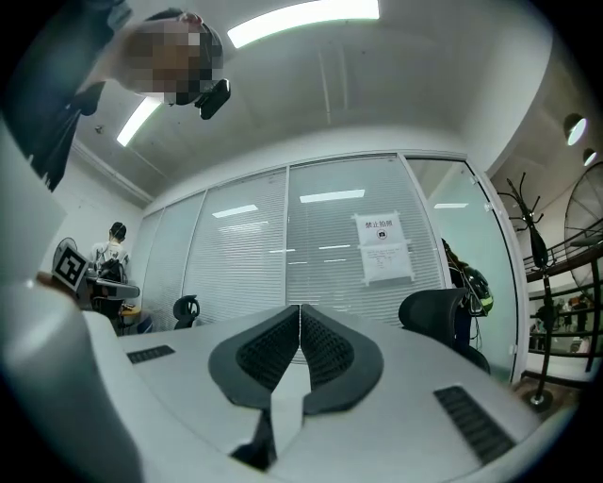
**Question:** How do the spot at (214, 279) and the spot at (294, 177) compare, which is closer to the camera?
**Answer:** the spot at (214, 279)

**Question:** How do the spot at (415, 165) and the spot at (168, 259) compare, which is closer to the camera?
**Answer:** the spot at (415, 165)

**Question:** how far away is the spot at (234, 303) from the camera in this shot
(in m)
**Answer:** 0.97 metres

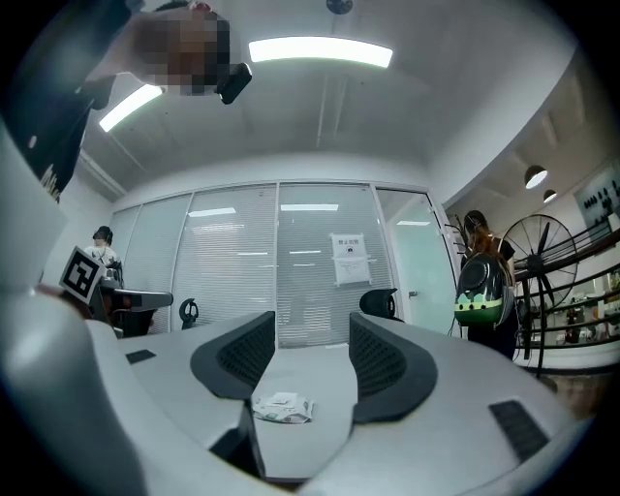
**Question:** How do the spot at (231, 262) and the spot at (207, 178) compare, which is closer to the camera?
**Answer:** the spot at (231, 262)

**Question:** How do the spot at (405, 187) and the spot at (288, 259) compare, which is closer to the camera?
**Answer:** the spot at (288, 259)

**Question:** how far away is the spot at (220, 123) from the camera in this shot
(in m)
**Answer:** 1.72 metres

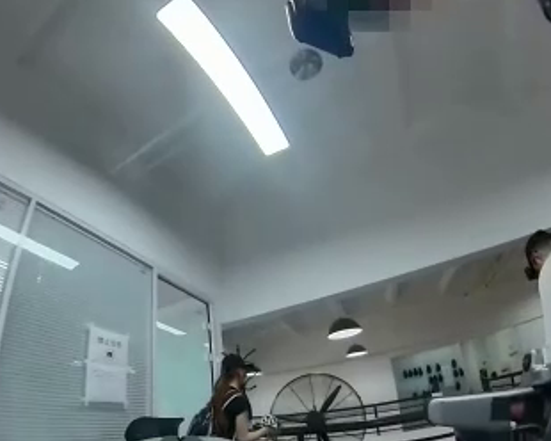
**Question:** How do the spot at (11, 267) and the spot at (400, 301) compare, which is closer to the camera?
**Answer:** the spot at (11, 267)

**Question:** How do the spot at (29, 201) and the spot at (235, 162) compare, which is closer to the camera?
**Answer:** the spot at (29, 201)

**Question:** how far away is the spot at (363, 235) from the camera in this shot
(in m)
**Answer:** 2.85 metres

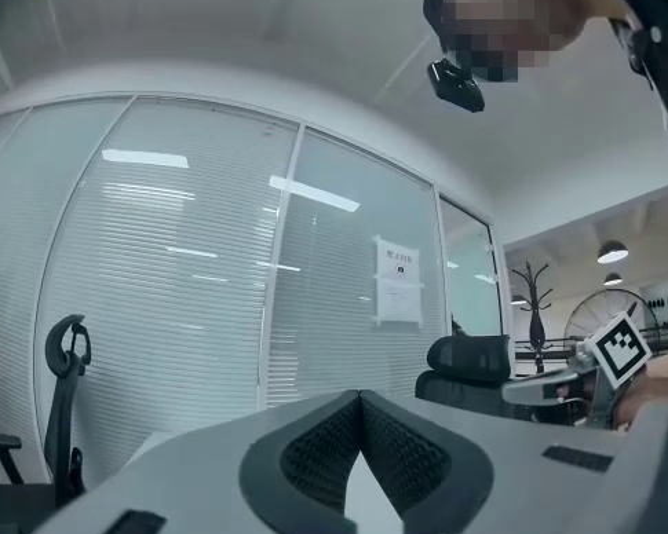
**Question:** How do the spot at (491, 152) and the spot at (446, 227) compare, which is closer to the camera?
**Answer:** the spot at (446, 227)

**Question:** How do the spot at (541, 216) and the spot at (254, 112) compare, which is closer to the camera?
**Answer:** the spot at (254, 112)

**Question:** how far away is the spot at (438, 149) from the camera in this shot
(in m)
**Answer:** 1.77 metres

